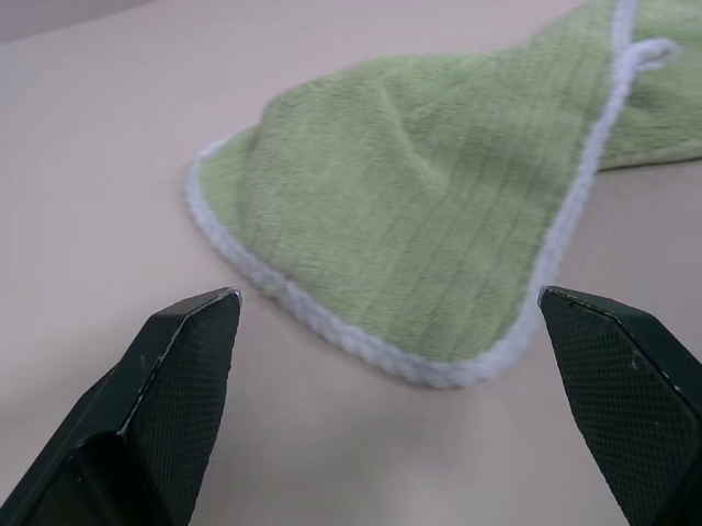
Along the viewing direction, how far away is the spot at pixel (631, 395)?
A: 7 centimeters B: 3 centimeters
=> A
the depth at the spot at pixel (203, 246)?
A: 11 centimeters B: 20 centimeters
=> B
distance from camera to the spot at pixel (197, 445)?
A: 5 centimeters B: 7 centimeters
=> B
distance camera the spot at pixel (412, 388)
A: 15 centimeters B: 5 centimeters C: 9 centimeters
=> A
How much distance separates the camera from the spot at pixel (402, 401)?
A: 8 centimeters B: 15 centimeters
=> B
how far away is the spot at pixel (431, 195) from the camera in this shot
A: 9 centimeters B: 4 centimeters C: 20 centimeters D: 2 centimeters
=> C
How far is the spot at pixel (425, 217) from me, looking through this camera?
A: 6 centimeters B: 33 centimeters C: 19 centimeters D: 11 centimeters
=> C
